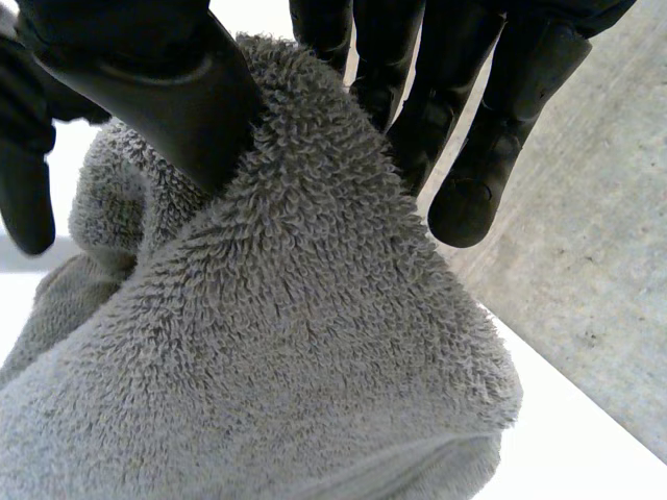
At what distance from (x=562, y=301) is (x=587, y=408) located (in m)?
0.158

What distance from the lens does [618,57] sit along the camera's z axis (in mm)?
583

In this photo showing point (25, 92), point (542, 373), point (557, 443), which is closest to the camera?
point (25, 92)

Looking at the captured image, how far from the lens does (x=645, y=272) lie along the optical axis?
0.571m

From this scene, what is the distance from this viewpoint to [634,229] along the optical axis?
1.896 feet

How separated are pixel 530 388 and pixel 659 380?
17.8cm

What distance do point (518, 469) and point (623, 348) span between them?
0.966 feet

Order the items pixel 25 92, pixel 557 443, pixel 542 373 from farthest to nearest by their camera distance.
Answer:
pixel 542 373 → pixel 557 443 → pixel 25 92

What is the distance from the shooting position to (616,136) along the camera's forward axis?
23.16 inches

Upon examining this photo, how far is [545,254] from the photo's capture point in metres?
0.656

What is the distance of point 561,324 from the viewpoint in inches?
25.38

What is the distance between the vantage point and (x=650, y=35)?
0.560 metres

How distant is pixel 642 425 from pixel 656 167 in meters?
0.365

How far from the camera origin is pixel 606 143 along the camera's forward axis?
1.959 ft

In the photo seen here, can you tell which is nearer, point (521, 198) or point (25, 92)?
point (25, 92)

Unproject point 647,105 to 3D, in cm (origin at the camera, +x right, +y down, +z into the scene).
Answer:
(44.1, -19.5, 56.4)

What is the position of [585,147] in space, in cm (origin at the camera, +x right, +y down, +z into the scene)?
(38.5, -15.0, 61.4)

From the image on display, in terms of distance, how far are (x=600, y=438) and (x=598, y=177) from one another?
366mm

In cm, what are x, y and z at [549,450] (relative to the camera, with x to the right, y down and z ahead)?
(25.9, 24.0, 47.8)

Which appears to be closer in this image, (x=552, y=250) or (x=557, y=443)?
(x=557, y=443)

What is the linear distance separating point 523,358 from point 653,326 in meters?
0.177

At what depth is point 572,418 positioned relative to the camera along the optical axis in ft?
1.819
